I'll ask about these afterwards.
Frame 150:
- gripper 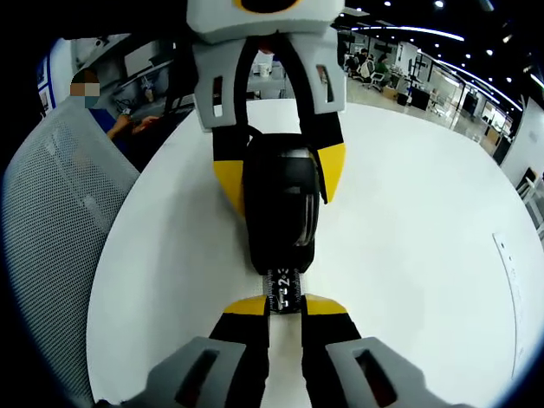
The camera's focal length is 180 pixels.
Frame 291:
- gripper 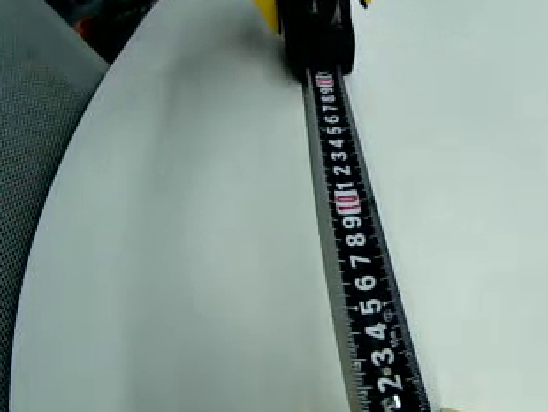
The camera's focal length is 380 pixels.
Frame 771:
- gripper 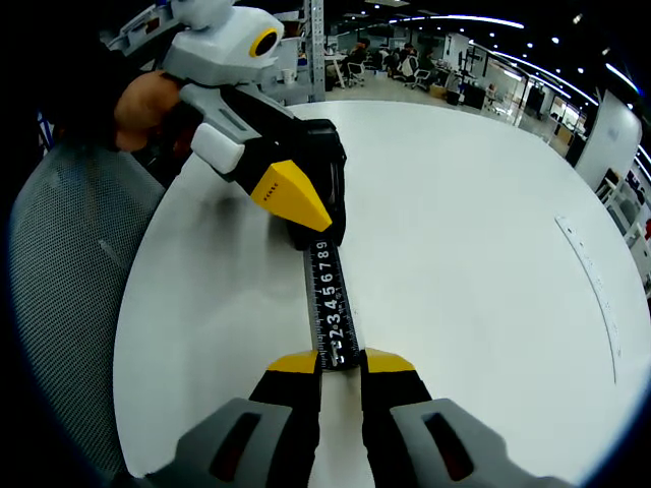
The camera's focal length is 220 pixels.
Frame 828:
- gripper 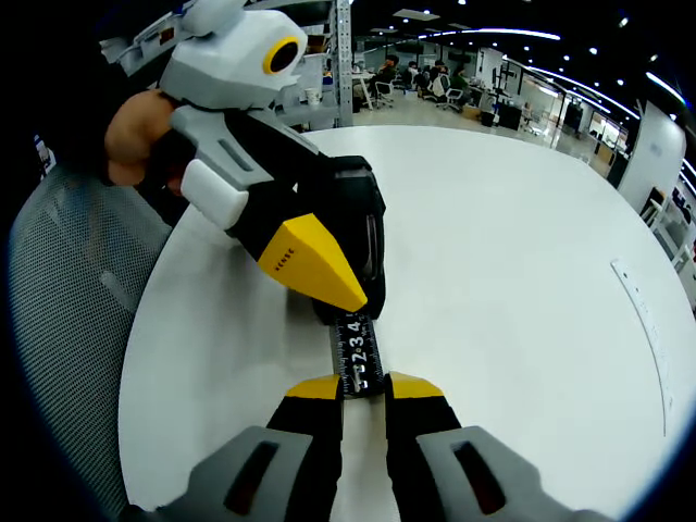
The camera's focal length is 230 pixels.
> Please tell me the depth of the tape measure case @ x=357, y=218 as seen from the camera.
10.8 centimetres.
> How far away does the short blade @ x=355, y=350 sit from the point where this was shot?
12.0 centimetres.
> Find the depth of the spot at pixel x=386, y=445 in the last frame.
9.5 centimetres.
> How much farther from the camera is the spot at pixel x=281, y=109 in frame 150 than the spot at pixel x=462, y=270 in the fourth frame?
19.1 centimetres.
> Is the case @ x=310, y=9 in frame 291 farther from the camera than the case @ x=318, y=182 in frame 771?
Yep.
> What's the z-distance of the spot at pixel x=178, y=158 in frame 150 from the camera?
25.6 centimetres.
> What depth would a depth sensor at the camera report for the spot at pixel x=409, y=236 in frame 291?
15.8 centimetres.
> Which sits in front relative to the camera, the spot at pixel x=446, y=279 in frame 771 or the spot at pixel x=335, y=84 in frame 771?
The spot at pixel x=446, y=279 in frame 771.
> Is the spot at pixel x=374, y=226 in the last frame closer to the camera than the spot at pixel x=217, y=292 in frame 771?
Yep.
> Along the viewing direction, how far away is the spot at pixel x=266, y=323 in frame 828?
14.6 centimetres.
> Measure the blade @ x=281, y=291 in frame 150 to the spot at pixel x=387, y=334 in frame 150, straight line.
9.4 centimetres.
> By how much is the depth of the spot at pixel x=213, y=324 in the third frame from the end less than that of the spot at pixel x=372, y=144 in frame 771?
12.2 centimetres.
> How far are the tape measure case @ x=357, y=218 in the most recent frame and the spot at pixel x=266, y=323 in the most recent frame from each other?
9.6 centimetres.
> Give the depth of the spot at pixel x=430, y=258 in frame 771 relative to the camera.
16.6 centimetres.
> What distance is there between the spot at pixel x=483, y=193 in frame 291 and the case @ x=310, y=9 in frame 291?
14.8 centimetres.
